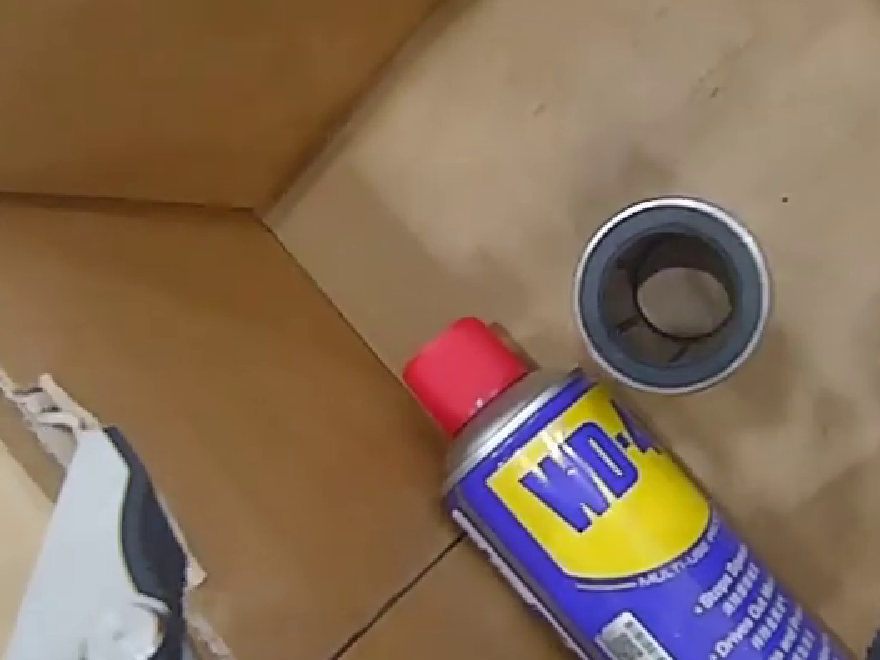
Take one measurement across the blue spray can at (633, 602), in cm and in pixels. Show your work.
Real size ≈ 6.1 cm
Edges: (575, 653), (727, 521)
Size in pixels = √((727 − 575)² + (653 − 521)²) = 201 px
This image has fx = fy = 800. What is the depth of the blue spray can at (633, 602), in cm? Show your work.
Distance = focal length × real size / size in pixels = 800 × 6.1 / 201 = 24.3 cm
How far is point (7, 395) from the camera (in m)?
0.17
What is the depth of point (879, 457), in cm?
26.6
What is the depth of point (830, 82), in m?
0.25
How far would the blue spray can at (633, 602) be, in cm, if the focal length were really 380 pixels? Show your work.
Distance = focal length × real size / size in pixels = 380 × 6.1 / 201 = 11.5 cm
